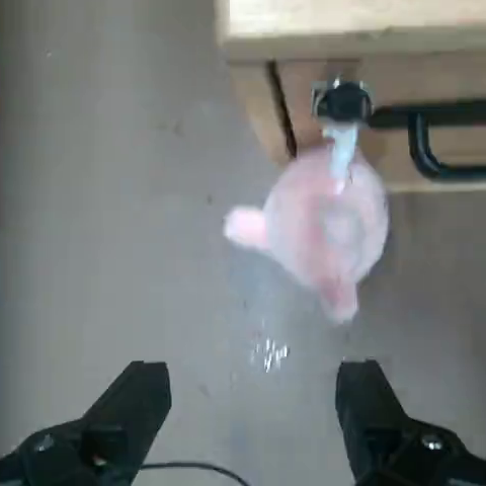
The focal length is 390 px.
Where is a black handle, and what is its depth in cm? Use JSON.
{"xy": [481, 111], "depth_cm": 18.3}
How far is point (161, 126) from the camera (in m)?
0.459
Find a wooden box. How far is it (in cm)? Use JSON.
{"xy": [410, 30], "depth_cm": 11.3}
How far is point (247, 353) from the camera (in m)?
0.443
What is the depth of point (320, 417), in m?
0.434
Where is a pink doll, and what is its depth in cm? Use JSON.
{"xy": [323, 229], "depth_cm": 18.6}
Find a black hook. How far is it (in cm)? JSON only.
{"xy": [339, 101], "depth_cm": 15.2}
